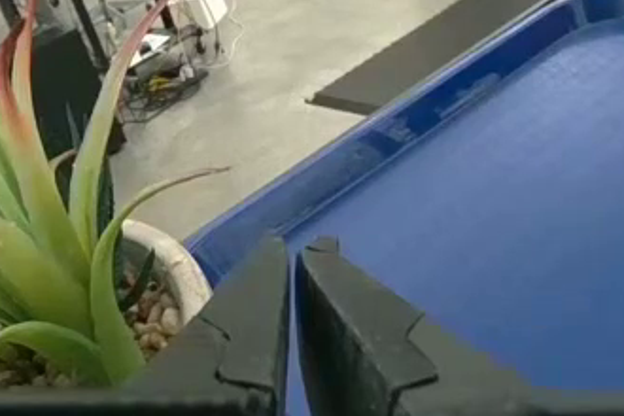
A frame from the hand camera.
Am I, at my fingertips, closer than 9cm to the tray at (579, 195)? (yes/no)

No

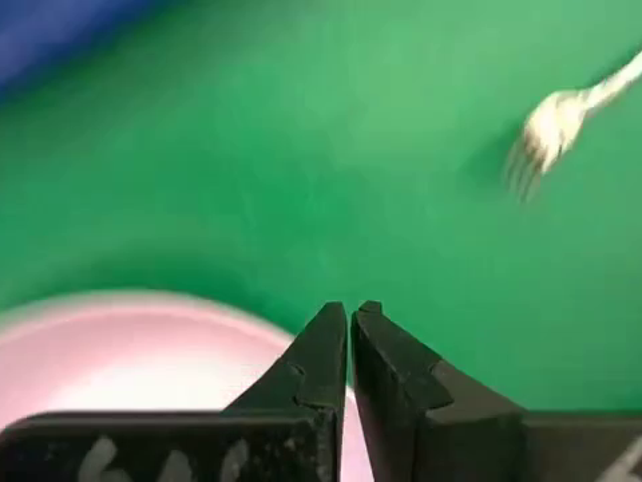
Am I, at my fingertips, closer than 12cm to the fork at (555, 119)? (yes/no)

No

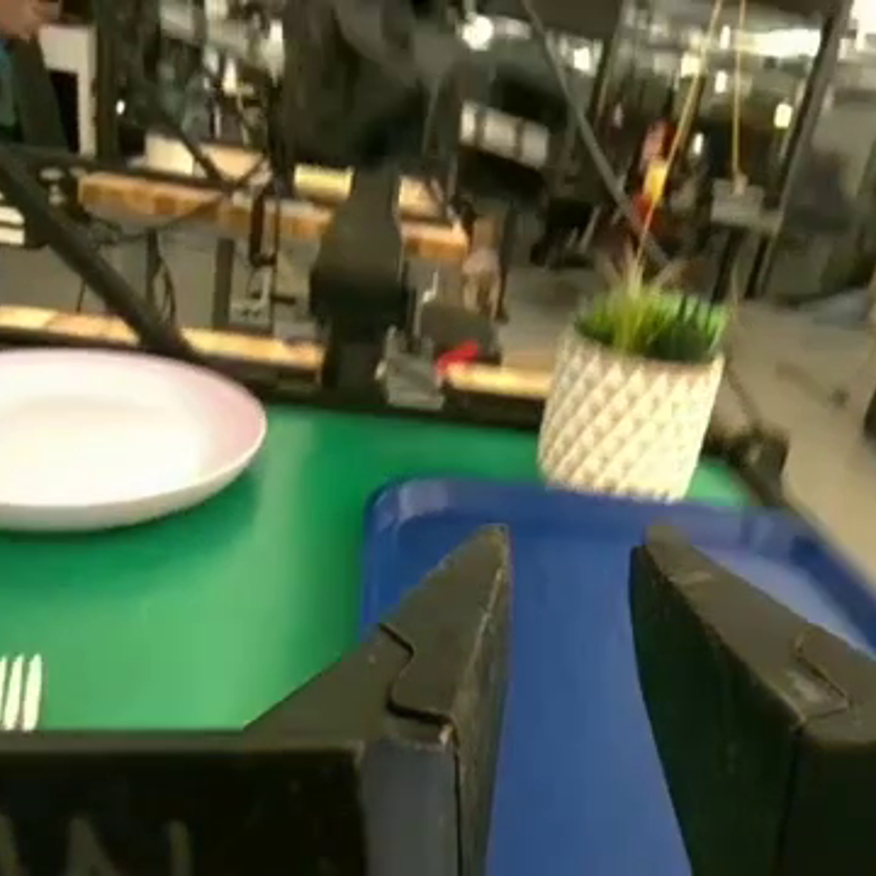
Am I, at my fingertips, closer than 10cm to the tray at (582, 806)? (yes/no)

No

